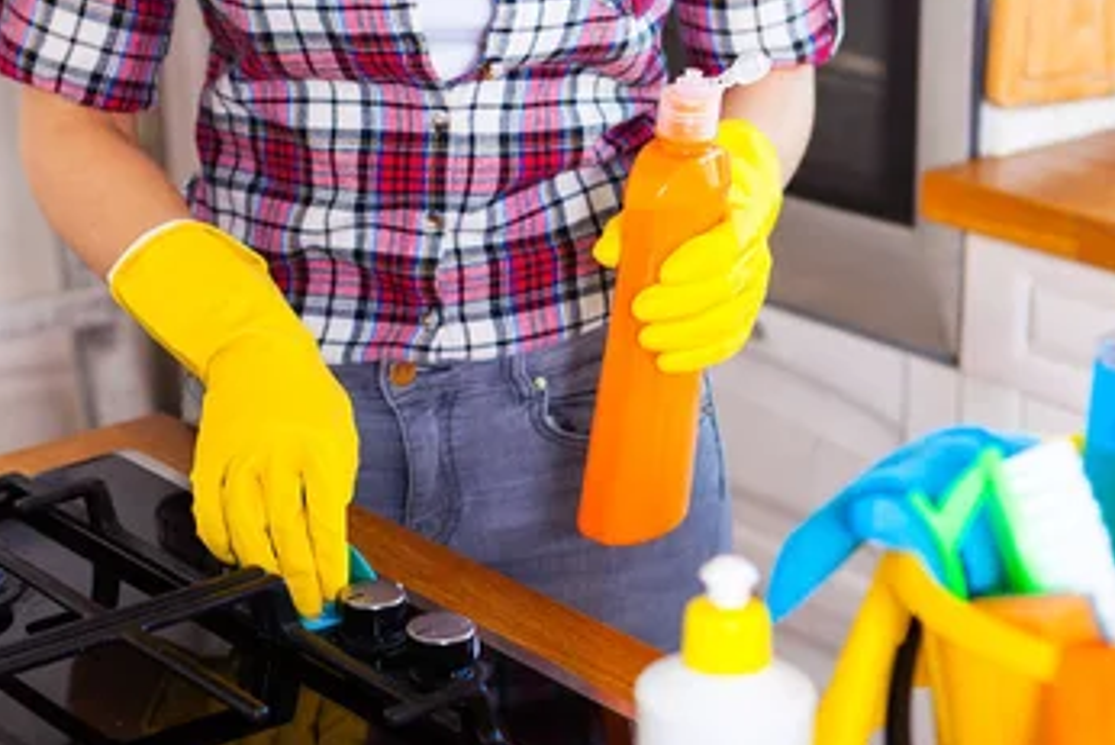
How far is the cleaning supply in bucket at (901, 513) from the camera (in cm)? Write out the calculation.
Endpoints: (765, 598), (1024, 568)
True span ≈ 9.5 cm
Apparent span = sqrt((1024 - 765)^2 + (598 - 568)^2) = 261 px
Focal length ≈ 2520 px
Distance from the camera = focal length * true span / apparent span = 2520 * 9.5 / 261 = 91.7 cm
